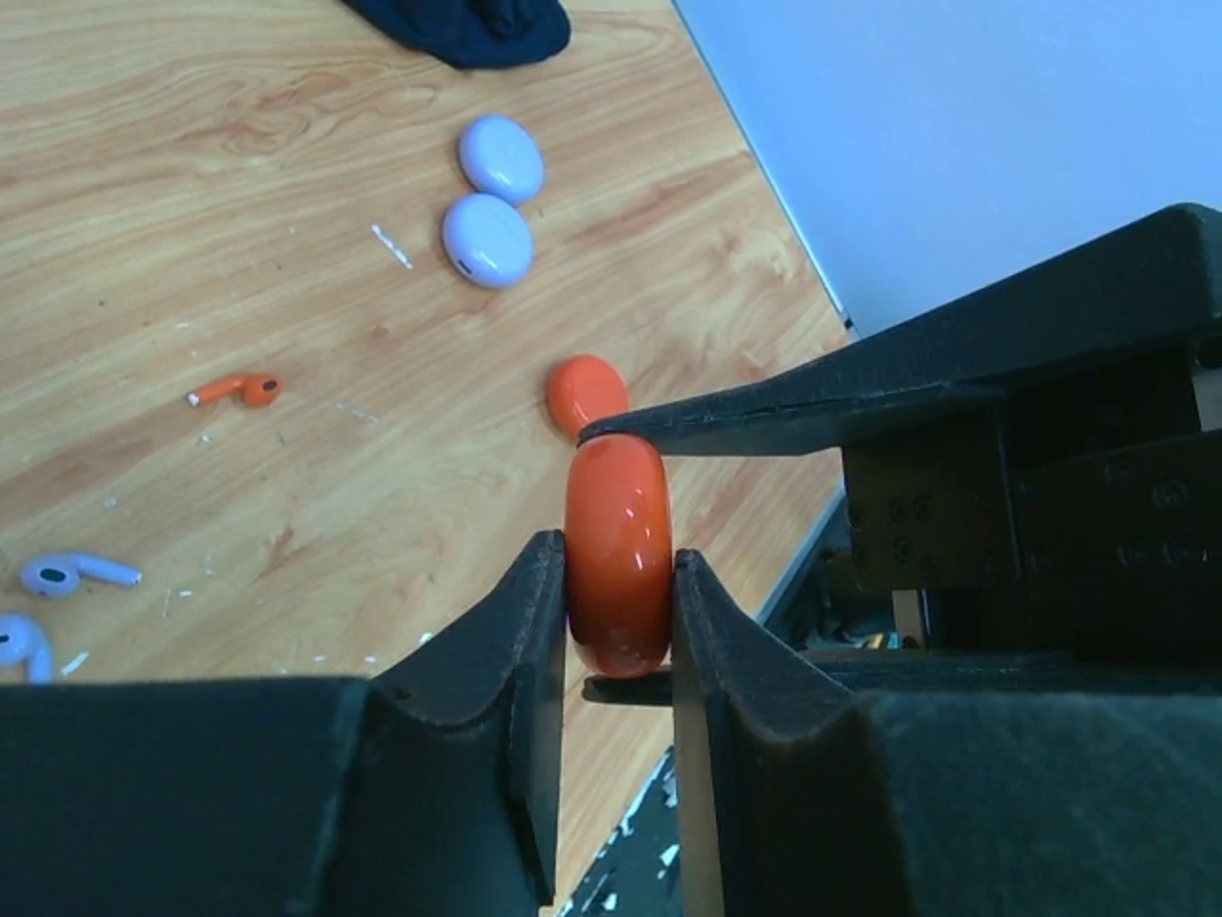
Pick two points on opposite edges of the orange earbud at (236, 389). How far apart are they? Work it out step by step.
Physical span ≈ 3.0 cm
Edge pixels: (195, 389), (279, 389)
Apparent span = 279 - 195 = 84 px
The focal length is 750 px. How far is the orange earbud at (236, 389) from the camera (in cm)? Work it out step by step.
Depth = focal length * physical span / apparent span = 750 * 3.0 / 84 = 26.8 cm
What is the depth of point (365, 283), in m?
0.347
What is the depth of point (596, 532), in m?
0.132
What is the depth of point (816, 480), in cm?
56.8
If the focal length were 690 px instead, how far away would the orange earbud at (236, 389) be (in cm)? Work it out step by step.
Depth = focal length * physical span / apparent span = 690 * 3.0 / 84 = 24.6 cm
